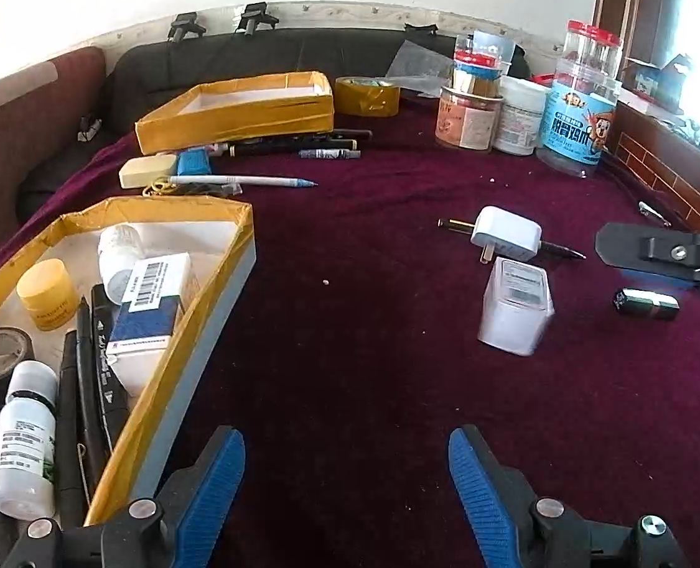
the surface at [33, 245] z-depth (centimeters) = 22.7
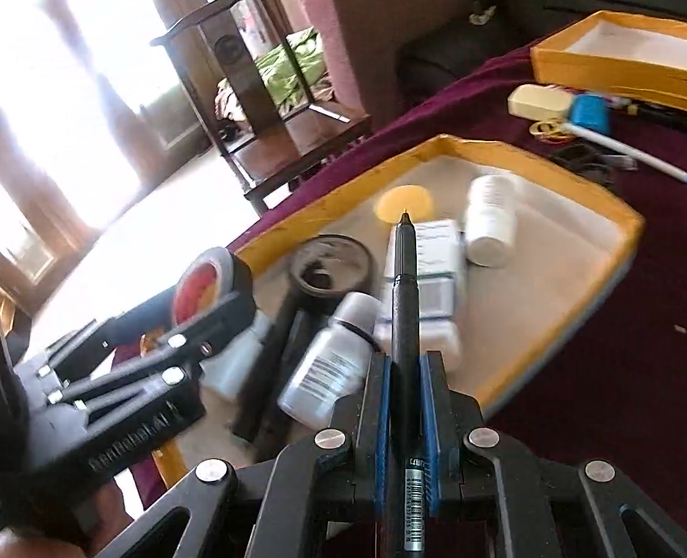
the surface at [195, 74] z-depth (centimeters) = 249.0
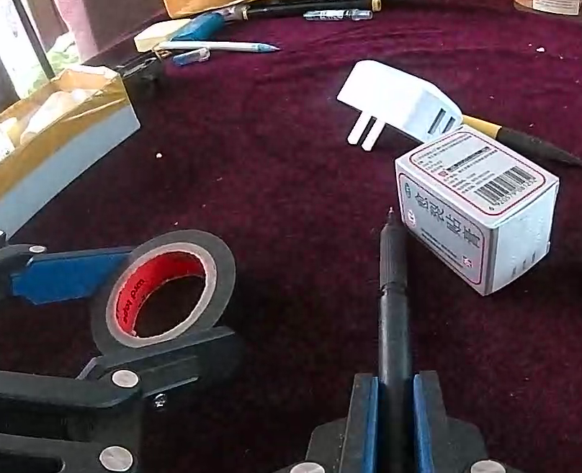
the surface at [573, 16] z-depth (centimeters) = 29.3
